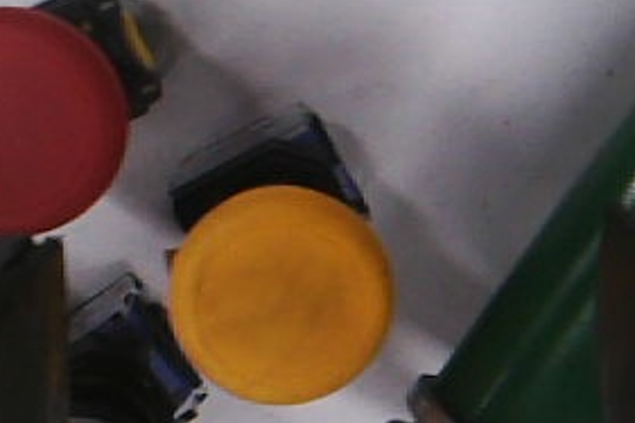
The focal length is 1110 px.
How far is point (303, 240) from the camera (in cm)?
18.5
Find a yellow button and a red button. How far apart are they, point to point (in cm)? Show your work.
Yellow button: pixel (279, 301), depth ≈ 18.6 cm
Red button: pixel (3, 102), depth ≈ 17.8 cm
Difference across the image ≈ 5.5 cm
Depth difference = 18.6 - 17.8 = 0.8 cm
Straight-line distance = √(difference across the image² + depth difference²) = √(5.5² + 0.8²) = 5.6 cm
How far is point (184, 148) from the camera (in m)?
0.258
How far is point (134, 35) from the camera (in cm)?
21.7
